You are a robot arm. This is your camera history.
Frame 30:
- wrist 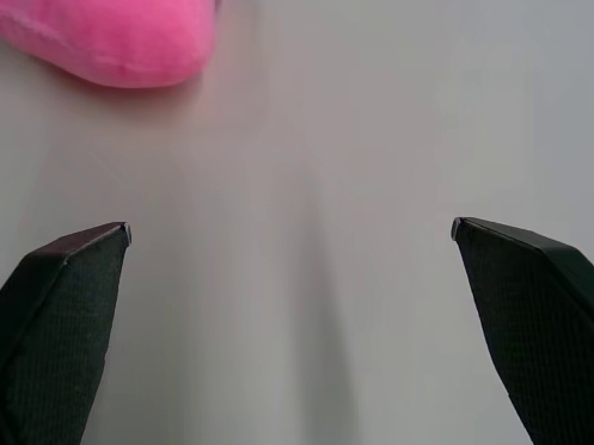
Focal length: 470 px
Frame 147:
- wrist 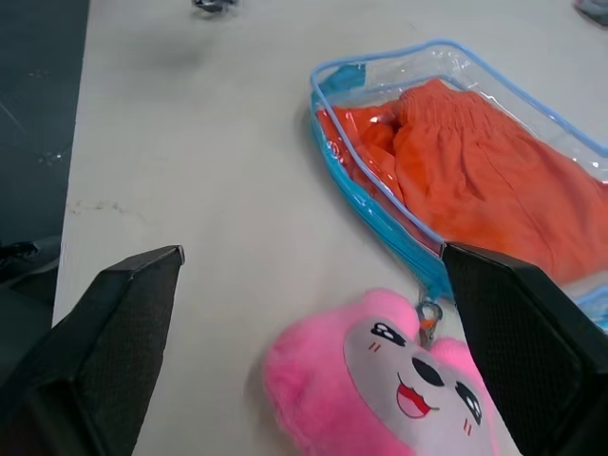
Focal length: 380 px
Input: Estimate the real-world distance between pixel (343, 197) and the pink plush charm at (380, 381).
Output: 15.0 centimetres.
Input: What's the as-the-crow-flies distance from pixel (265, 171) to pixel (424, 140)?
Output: 11.8 centimetres.
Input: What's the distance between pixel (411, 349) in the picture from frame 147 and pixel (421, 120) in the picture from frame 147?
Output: 19.3 centimetres.
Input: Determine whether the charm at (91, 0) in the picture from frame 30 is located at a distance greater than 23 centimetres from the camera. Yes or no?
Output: No.
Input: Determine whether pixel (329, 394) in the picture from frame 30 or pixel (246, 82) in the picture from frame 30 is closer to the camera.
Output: Pixel (329, 394) in the picture from frame 30.
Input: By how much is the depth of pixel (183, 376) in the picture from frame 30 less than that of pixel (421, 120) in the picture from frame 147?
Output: 14.2 centimetres.
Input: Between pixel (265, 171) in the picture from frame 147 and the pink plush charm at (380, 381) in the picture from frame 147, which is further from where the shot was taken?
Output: Pixel (265, 171) in the picture from frame 147.
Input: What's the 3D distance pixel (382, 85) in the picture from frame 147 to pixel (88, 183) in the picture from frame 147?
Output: 26.3 centimetres.
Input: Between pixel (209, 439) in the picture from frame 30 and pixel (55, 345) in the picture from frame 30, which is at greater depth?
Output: Pixel (209, 439) in the picture from frame 30.
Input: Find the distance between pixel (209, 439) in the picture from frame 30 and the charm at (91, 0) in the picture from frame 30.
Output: 14.6 centimetres.
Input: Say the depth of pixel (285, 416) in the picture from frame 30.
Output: 14.5 centimetres.
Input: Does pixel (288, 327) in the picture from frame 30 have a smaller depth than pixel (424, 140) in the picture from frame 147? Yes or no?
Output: Yes.
